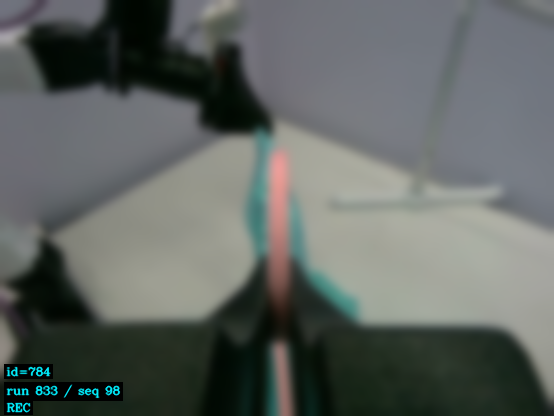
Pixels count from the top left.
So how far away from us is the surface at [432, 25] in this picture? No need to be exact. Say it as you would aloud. sixty-six centimetres
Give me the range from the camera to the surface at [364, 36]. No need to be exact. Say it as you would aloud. seventy-seven centimetres
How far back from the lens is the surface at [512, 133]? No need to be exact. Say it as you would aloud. sixty-seven centimetres
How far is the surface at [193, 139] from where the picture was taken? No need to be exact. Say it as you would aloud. one hundred one centimetres
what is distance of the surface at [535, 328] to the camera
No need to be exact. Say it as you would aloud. fifty-three centimetres
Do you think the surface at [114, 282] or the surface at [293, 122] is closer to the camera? the surface at [114, 282]
